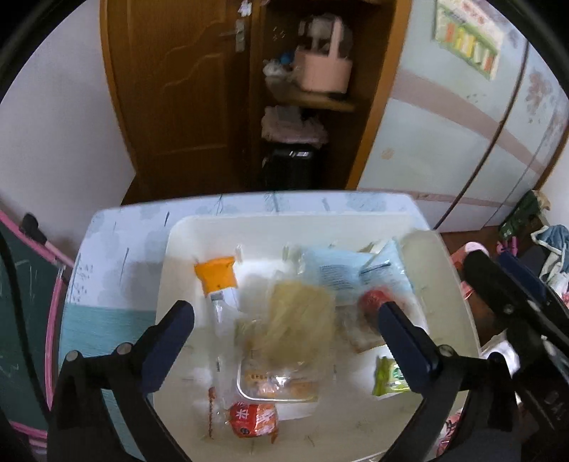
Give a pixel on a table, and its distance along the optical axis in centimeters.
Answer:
[117,249], 28.0 centimeters

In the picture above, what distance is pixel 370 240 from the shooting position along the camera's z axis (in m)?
0.28

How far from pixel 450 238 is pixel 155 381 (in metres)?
1.75

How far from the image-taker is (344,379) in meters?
0.21

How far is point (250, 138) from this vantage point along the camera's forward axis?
1.23 m

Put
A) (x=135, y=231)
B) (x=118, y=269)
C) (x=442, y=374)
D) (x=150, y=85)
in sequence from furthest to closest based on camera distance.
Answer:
(x=150, y=85)
(x=135, y=231)
(x=118, y=269)
(x=442, y=374)

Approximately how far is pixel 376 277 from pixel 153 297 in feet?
0.93

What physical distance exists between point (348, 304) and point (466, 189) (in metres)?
1.25

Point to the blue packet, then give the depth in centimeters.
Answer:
[372, 302], 20.0 centimeters

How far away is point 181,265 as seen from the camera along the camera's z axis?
21.6cm

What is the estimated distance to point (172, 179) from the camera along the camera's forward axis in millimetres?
1354

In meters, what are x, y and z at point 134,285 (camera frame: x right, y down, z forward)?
(-0.207, 0.062, 0.252)

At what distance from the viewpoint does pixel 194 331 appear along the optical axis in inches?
8.86

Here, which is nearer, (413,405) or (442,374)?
(442,374)

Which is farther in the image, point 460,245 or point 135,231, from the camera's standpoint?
point 460,245

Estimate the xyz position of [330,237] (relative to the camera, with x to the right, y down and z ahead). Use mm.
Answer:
(59, -4, 263)

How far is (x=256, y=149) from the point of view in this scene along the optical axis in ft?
4.18

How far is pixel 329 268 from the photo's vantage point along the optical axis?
9.10 inches

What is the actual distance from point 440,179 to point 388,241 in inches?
35.92
